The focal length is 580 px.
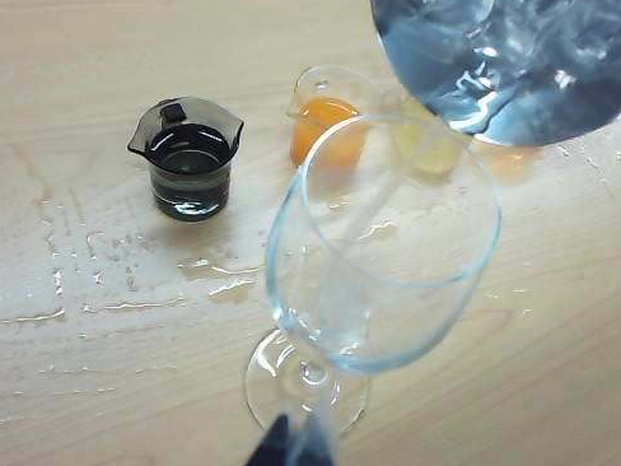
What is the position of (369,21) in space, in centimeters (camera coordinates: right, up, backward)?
(5.4, 19.5, -52.2)

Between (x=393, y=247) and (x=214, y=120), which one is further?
(x=393, y=247)

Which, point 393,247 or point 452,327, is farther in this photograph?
point 393,247

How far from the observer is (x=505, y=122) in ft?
0.58

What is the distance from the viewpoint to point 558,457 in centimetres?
34.5

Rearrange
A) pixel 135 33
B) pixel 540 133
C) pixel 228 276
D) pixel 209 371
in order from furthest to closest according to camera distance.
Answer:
pixel 135 33 → pixel 228 276 → pixel 209 371 → pixel 540 133

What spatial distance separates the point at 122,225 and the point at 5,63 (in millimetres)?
164

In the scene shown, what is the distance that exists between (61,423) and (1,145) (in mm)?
191

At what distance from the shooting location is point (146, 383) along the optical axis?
0.33 metres

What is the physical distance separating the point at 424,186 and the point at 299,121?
10.9cm

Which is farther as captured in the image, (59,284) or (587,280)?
(587,280)

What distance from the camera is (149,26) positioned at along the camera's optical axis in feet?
1.55

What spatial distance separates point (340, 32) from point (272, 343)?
294 millimetres

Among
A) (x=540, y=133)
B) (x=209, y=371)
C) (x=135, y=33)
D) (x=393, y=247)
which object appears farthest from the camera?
(x=135, y=33)

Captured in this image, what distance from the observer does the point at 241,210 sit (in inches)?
15.74

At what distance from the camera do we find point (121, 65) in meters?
0.45

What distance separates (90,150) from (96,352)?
0.14m

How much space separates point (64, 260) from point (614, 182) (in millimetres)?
419

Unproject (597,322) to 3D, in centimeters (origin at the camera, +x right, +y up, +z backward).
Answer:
(20.1, -6.3, -39.7)

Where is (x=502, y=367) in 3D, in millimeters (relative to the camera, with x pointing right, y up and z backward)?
(123, -87, -369)

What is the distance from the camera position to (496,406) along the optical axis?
1.166 feet

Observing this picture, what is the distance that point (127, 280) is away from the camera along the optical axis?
0.36m

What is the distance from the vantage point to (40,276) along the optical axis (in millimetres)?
355
